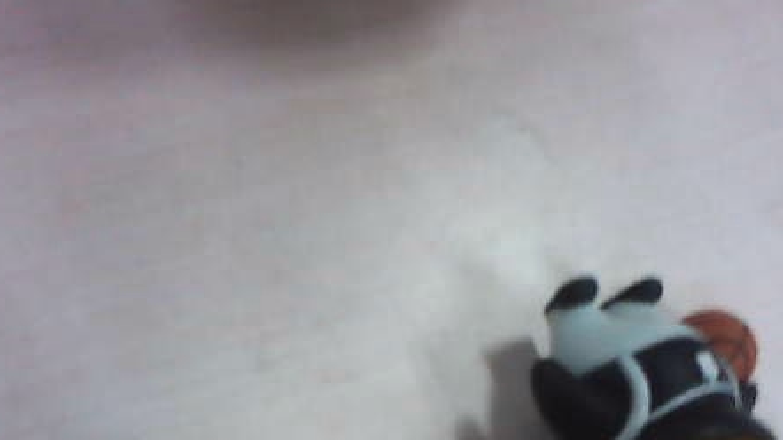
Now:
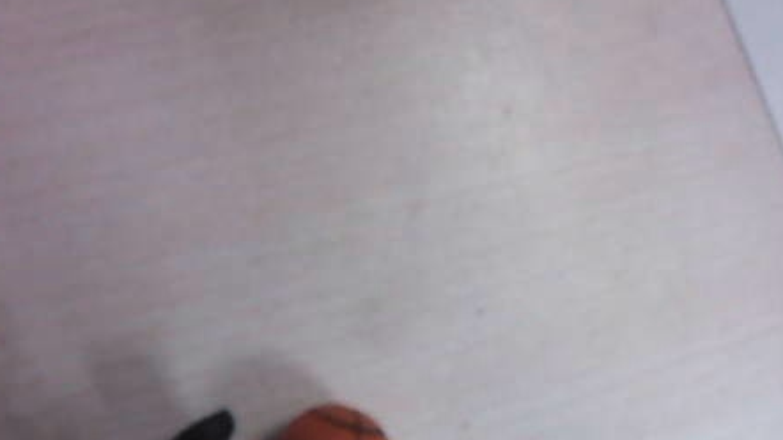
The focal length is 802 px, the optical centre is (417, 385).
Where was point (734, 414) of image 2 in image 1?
out of view
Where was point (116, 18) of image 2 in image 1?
[617, 27]
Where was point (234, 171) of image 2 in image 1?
[691, 112]
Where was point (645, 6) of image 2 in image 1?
out of view
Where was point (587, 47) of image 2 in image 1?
out of view
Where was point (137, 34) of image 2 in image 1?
[629, 35]
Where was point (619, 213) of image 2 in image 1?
out of view
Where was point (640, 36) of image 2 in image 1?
out of view
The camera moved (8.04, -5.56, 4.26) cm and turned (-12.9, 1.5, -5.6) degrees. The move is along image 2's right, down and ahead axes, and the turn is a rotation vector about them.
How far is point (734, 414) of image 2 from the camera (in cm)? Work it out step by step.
Match in image 1: out of view, so can't triangulate
Depth by eye ≈ 13.0 cm
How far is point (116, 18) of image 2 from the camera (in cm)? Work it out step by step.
Match in image 1: (617, 27)
Lens distortion: small
Corrected for the turn = (617, 27) rotated by (12.9, -1.5, 5.6) degrees = (669, -189)
Disparity in x = 669 - 116 = 553 px
Pixels from centre = 669 - 417 = 252 px
Depth = (focal length × move right - pixels from centre × move ahead) / disparity = (802 × 8.04 - 252 × 4.26) / 553 = (6448.08 - 1073.52) / 553 = 5374.56 / 553 = 9.7 cm
